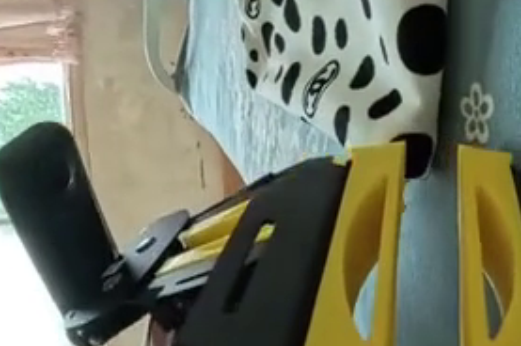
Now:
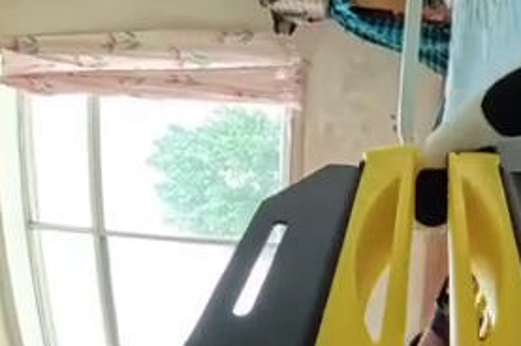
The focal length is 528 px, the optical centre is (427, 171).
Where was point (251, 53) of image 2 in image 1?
[20, 10]
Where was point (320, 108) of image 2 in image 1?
[97, 61]
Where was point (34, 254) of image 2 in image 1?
out of view
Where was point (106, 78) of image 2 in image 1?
out of view
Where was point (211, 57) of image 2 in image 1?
out of view
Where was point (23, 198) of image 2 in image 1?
out of view
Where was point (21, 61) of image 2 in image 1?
out of view
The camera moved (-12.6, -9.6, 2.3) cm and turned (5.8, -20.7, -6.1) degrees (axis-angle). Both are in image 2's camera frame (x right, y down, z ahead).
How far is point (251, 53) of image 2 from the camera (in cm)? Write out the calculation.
Match in image 1: (20, 10)
Lens distortion: too large to triangulate
Depth by eye ≈ 346.4 cm
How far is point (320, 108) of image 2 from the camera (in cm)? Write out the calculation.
Match in image 1: (97, 61)
Lens distortion: too large to triangulate
Depth by eye ≈ 373.7 cm
